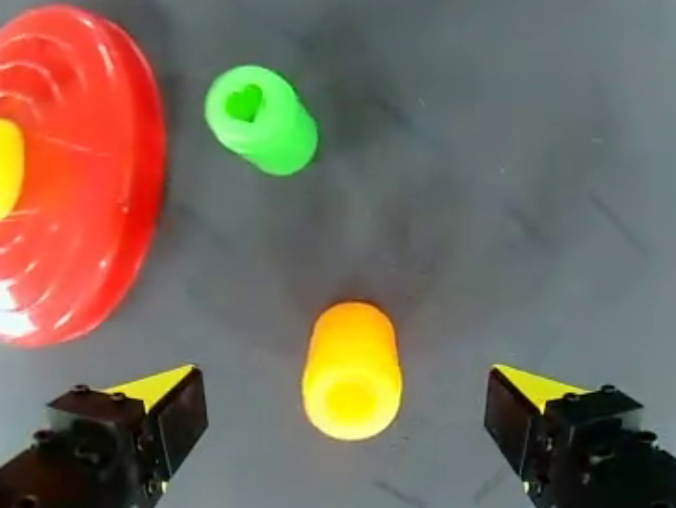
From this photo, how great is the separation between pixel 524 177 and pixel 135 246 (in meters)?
0.165

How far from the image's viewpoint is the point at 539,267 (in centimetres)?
15.0

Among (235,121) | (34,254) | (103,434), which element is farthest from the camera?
(34,254)

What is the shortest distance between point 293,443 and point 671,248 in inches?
8.17

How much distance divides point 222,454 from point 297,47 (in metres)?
0.186

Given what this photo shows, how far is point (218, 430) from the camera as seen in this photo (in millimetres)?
164

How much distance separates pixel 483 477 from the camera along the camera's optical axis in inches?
6.37

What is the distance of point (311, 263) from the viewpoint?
0.154 metres

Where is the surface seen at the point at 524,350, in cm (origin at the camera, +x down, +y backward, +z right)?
(4.3, -15.4, 8.0)

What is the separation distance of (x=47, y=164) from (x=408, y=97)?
6.14 inches

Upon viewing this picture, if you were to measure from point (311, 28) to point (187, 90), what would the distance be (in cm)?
5.9

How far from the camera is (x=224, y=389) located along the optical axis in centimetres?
16.2

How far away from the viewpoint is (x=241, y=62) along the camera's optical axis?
147mm

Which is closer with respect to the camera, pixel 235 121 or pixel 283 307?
pixel 235 121

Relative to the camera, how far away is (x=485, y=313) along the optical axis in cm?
15.3

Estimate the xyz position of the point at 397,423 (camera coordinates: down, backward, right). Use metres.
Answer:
(0.074, -0.160, 0.025)

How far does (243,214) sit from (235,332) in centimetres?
4.9

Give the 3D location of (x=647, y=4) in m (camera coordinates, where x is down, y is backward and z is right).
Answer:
(-0.135, -0.131, 0.167)

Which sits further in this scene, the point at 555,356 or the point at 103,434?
the point at 555,356

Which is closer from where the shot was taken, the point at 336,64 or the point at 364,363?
the point at 364,363

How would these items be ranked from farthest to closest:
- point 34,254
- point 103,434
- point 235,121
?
point 34,254
point 235,121
point 103,434

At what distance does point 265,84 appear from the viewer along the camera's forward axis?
3.83 inches

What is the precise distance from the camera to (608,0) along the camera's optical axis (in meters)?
0.133
